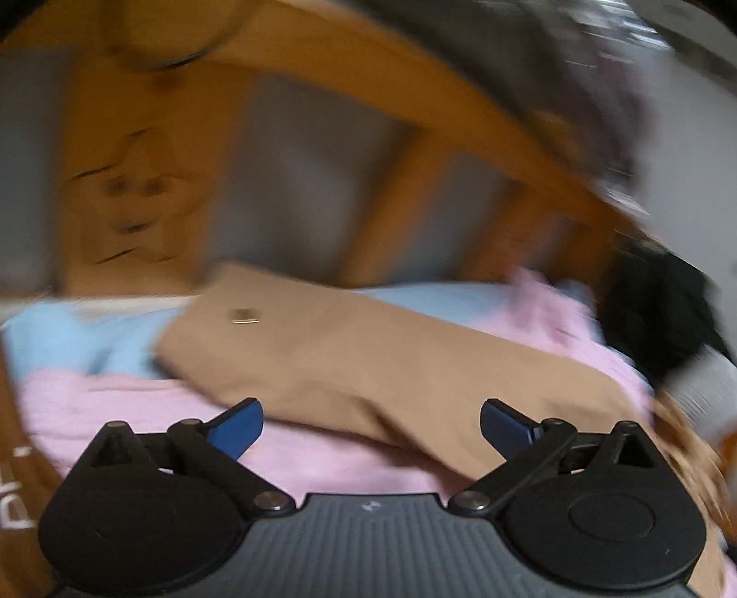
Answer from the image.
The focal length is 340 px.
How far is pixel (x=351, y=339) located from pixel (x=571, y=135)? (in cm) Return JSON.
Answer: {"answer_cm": 34.4}
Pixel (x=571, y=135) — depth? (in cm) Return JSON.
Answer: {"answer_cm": 30.7}
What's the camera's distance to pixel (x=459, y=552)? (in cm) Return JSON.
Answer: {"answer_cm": 4.4}
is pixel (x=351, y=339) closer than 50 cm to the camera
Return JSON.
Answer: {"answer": true}
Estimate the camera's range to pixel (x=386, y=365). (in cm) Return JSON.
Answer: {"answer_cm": 22.5}
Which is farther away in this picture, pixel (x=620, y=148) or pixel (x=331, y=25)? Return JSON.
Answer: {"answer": "pixel (x=620, y=148)"}
